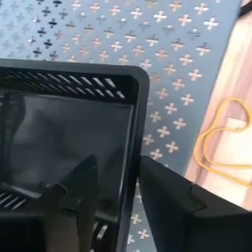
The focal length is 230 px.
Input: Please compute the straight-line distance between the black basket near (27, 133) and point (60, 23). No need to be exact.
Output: Approximately 0.09 m.
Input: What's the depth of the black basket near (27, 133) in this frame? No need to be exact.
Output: Roughly 0.18 m.
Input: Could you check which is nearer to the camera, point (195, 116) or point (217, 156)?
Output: Pretty sure it's point (195, 116).
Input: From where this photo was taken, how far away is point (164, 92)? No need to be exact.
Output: Approximately 0.15 m.
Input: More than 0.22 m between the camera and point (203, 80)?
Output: no
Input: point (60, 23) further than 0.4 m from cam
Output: no
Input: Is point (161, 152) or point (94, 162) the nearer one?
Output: Closer: point (94, 162)
